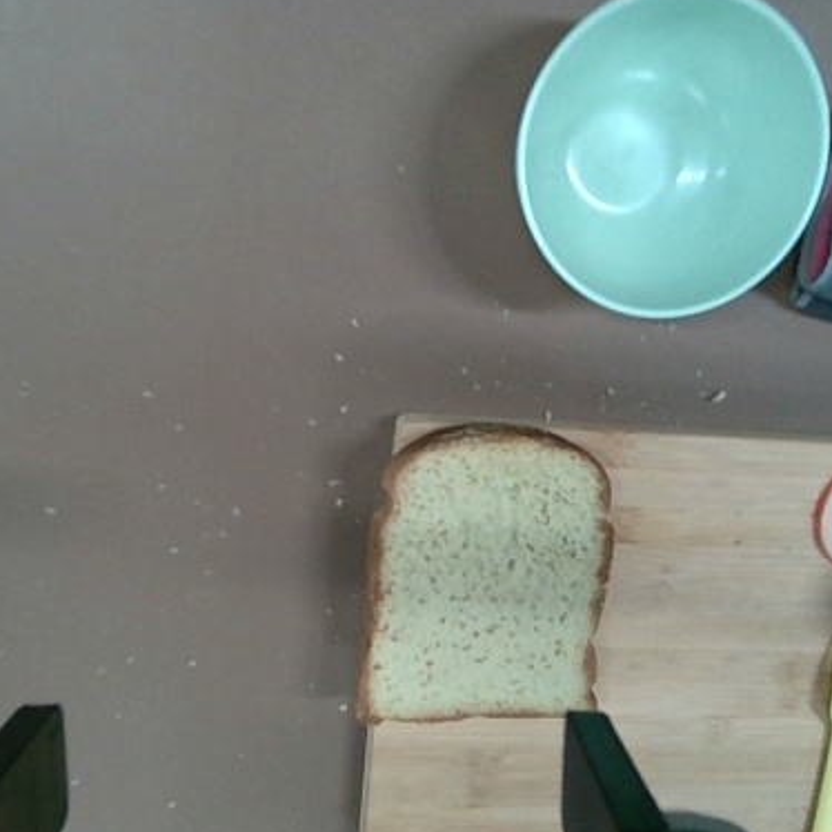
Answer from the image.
Projected onto the approach axis, the distance from the fingertips to the smaller bread slice comes to 21.5 cm.
Measured left/right from the fingertips, the blue bowl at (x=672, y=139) sits 13.3 cm right.
The camera sees the blue bowl at a depth of 35.2 cm.
The lateral correction needed for the smaller bread slice is to the right.
